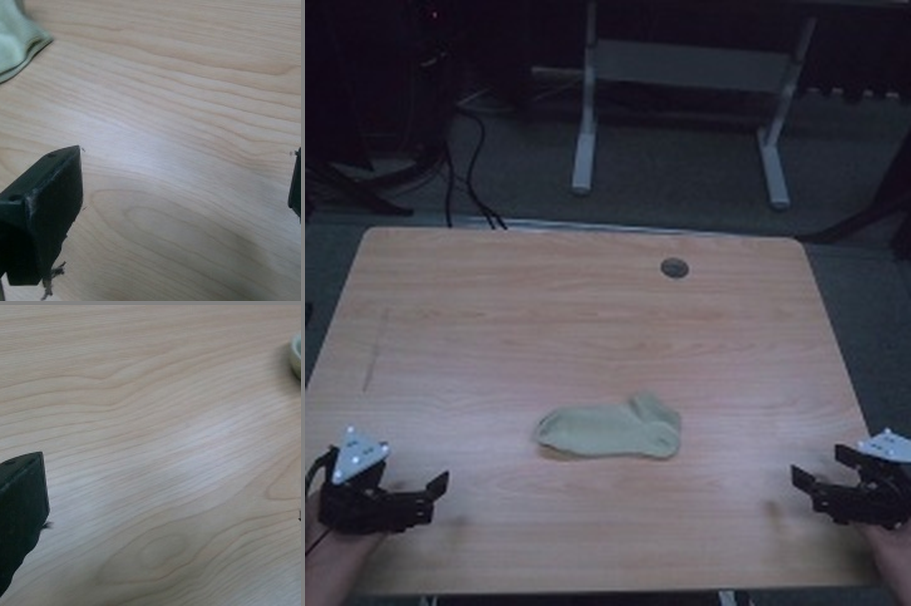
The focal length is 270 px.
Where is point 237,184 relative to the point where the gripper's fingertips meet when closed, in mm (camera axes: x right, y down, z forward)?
(32, 11, 26)

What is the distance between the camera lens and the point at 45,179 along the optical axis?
2.87 inches

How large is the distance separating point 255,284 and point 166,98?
115mm

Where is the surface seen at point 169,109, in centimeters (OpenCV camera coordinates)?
(1.2, -2.5, 17.0)

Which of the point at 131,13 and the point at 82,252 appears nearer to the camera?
the point at 82,252

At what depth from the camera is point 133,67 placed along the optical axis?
0.642 feet

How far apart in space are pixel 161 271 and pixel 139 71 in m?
0.13

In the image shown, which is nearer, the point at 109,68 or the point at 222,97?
the point at 222,97

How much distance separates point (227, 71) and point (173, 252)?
0.12 meters

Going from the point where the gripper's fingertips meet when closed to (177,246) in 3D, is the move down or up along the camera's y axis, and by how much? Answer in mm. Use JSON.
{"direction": "down", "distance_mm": 38}

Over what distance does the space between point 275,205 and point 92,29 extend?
19.4 centimetres

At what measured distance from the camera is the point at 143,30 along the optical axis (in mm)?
216

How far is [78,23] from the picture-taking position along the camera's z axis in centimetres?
23.5

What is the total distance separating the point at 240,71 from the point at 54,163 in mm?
143

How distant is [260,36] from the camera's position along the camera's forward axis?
0.638 feet

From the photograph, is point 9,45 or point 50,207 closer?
point 50,207

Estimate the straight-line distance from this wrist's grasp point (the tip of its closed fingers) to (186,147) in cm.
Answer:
4.4

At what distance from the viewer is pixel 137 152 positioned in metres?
0.16

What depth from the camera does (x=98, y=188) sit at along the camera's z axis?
0.487 ft

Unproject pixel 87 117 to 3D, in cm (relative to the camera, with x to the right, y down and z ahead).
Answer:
(-4.0, -2.1, 17.6)

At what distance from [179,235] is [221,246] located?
0.02 m

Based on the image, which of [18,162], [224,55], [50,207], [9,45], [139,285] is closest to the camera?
[50,207]

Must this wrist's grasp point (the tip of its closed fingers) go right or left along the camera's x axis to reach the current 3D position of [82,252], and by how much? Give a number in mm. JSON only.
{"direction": "left", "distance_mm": 45}

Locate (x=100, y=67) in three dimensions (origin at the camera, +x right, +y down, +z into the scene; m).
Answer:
(-0.036, -0.061, 0.201)

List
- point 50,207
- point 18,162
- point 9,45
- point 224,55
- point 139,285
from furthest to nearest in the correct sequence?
1. point 9,45
2. point 224,55
3. point 18,162
4. point 139,285
5. point 50,207

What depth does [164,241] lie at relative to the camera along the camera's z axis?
12.9 cm

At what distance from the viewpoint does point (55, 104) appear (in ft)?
0.61
